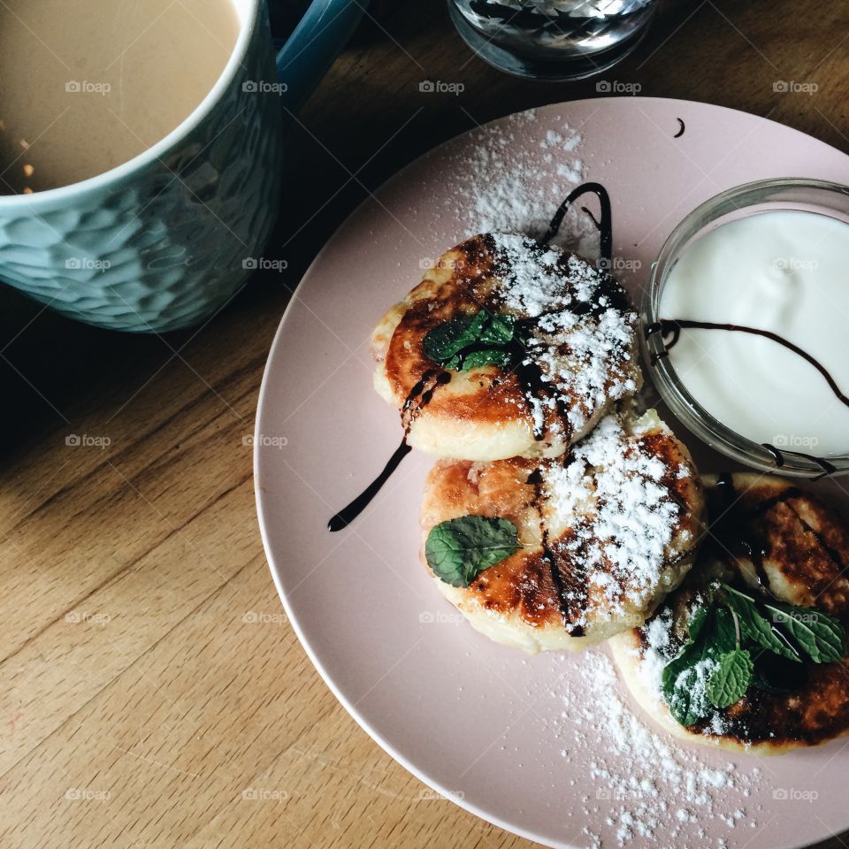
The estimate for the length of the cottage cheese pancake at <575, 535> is 2.8 inches.
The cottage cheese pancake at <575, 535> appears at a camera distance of 12.4 inches.
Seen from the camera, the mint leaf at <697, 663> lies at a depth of 12.5 inches.
